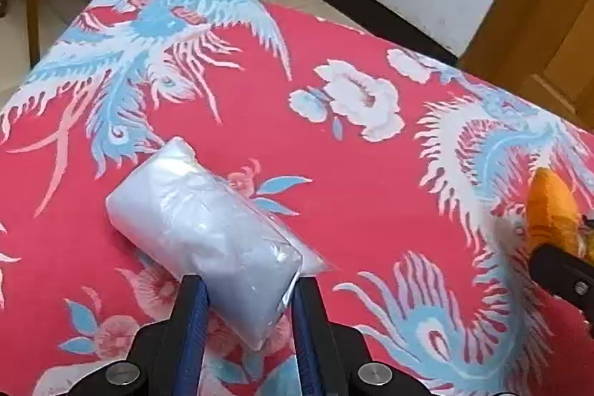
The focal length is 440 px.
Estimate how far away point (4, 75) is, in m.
0.990
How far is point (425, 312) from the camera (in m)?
0.174
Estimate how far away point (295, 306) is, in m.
0.112
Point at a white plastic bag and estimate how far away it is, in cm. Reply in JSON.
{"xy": [169, 206], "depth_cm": 13.4}
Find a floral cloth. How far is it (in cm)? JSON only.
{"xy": [400, 165], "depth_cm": 23.4}
